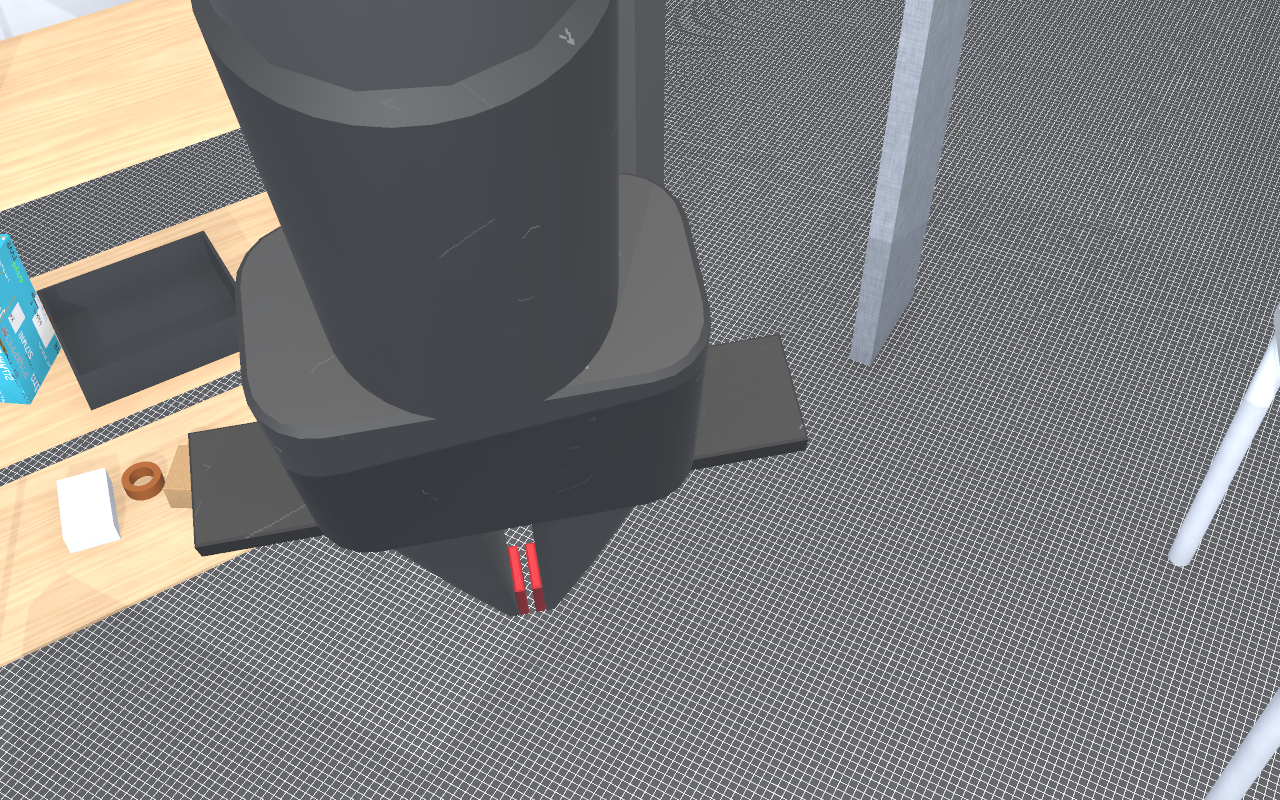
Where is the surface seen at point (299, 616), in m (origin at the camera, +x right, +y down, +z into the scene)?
(-0.421, 0.267, 1.664)

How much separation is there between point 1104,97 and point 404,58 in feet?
8.068

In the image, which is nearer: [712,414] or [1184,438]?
[712,414]

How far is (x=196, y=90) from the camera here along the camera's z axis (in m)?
1.363

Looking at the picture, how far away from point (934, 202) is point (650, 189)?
6.729ft

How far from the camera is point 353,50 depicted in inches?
4.98

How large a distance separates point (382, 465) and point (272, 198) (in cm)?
6.0

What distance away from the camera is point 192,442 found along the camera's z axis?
25.4 cm

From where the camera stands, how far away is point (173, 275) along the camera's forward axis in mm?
1619

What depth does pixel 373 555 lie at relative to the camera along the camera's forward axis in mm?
1726

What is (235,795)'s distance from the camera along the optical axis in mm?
1506

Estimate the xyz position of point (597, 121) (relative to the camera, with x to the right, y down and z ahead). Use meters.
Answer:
(-0.005, -0.032, 0.153)

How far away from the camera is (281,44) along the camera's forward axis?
129 millimetres

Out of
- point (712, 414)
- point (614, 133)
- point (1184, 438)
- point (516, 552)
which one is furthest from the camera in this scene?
point (1184, 438)

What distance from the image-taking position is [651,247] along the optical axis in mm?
213

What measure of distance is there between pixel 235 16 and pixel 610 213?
5.9 centimetres

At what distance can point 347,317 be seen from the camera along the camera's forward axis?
0.176 meters

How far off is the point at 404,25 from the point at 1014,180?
222.4 centimetres

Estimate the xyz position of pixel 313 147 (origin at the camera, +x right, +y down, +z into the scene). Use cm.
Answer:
(-3.4, -2.6, 13.9)

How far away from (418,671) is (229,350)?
1.438 ft

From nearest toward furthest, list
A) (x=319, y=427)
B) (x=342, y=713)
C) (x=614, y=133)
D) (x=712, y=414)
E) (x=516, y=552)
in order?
(x=614, y=133), (x=319, y=427), (x=712, y=414), (x=516, y=552), (x=342, y=713)

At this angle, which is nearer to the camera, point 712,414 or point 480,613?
point 712,414

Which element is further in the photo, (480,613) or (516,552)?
(480,613)
